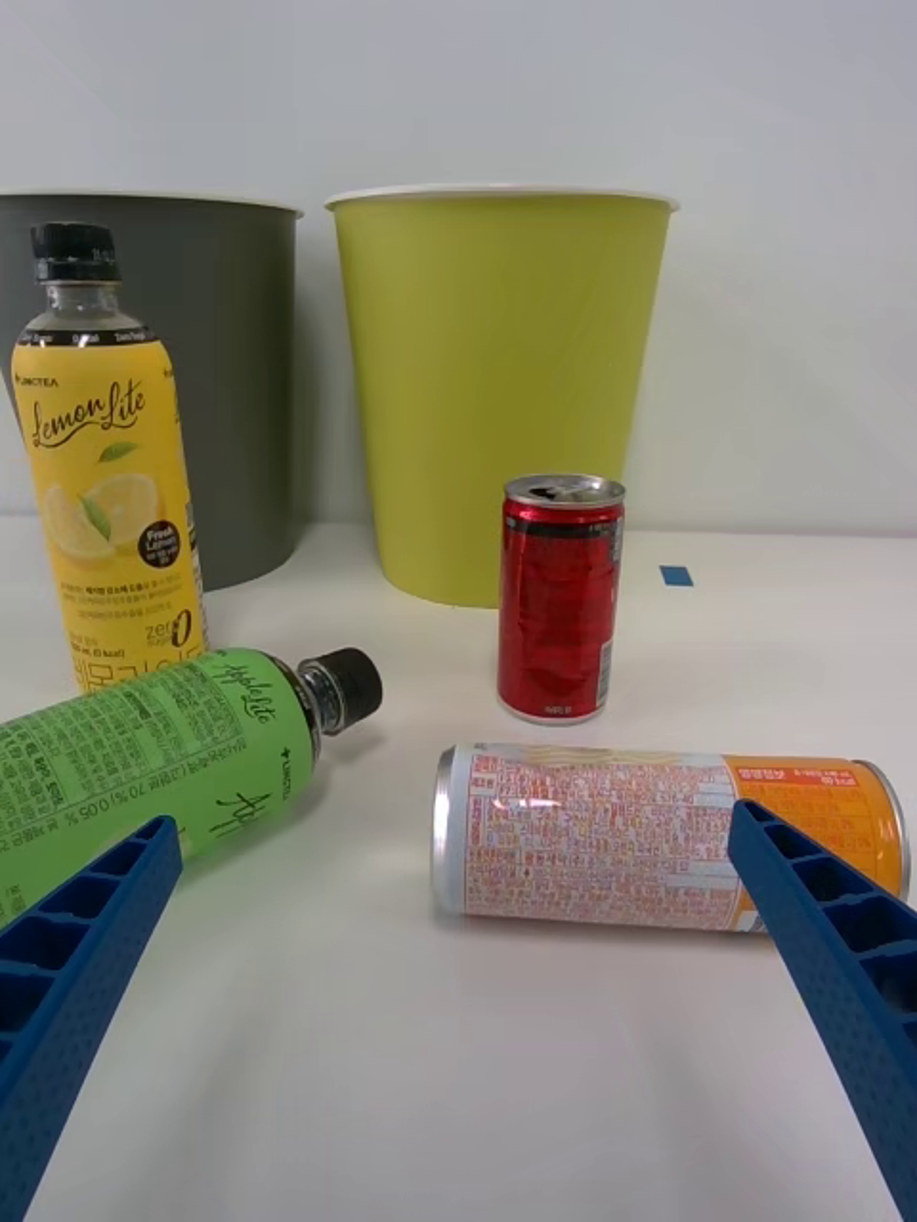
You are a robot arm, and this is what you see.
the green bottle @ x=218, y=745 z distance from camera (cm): 23.9
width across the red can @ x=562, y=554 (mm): 50
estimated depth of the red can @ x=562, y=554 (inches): 12.0
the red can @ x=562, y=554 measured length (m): 0.110
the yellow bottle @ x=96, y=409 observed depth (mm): 293
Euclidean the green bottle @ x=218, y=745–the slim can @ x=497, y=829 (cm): 9.3
